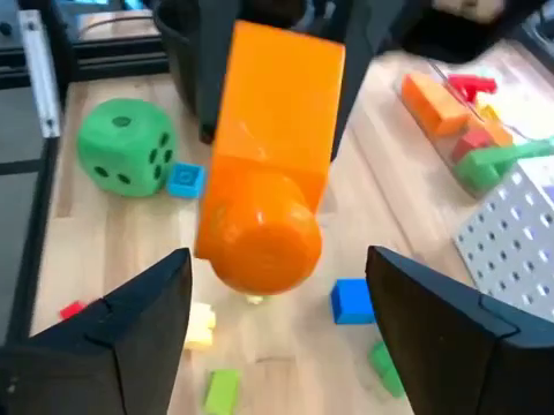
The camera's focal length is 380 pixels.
(1) hey which is further back, pixel <499, 227> or pixel <268, 273>
Answer in JSON.
Solution: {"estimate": "pixel <499, 227>"}
(2) please estimate depth for pixel <23, 258>
[centimetres] Answer in JSON.
Solution: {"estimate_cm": 36.0}
(3) Compute the depth of pixel <304, 114> in camera coordinates. [centimetres] Answer in JSON.
Solution: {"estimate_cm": 9.5}
(4) Give me the depth of pixel <483, 338>. [centimetres] Answer in JSON.
Solution: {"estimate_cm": 6.3}
(5) How far off is pixel <106, 44> from whoever took this picture (centimetres)? Answer in JSON.
Solution: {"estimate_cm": 54.5}
(6) Find the distance between pixel <551, 390> and the camera. [centimetres] Answer in JSON.
Solution: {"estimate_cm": 5.2}
(7) Report the point-to-point distance between pixel <23, 258> and pixel <551, 390>. [centimetres] Answer in JSON.
Solution: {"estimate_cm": 42.5}
